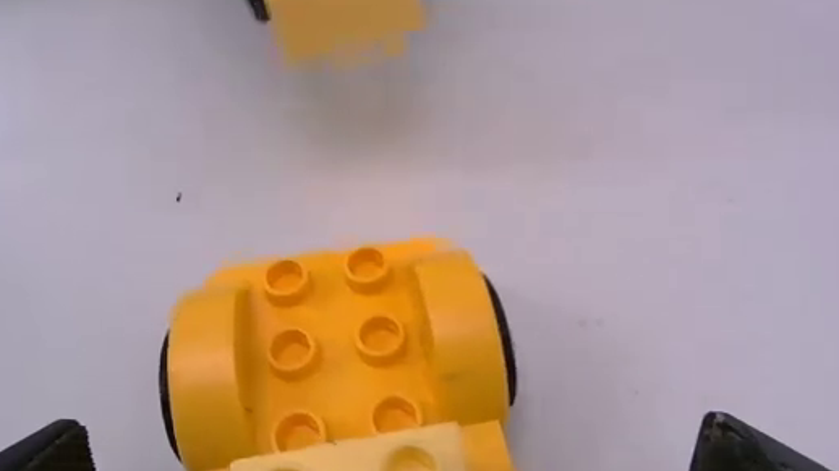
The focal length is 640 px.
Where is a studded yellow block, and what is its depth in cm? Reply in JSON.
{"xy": [313, 348], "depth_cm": 11.3}
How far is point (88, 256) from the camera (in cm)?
16.0
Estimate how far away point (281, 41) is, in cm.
13.7
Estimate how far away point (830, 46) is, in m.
0.200
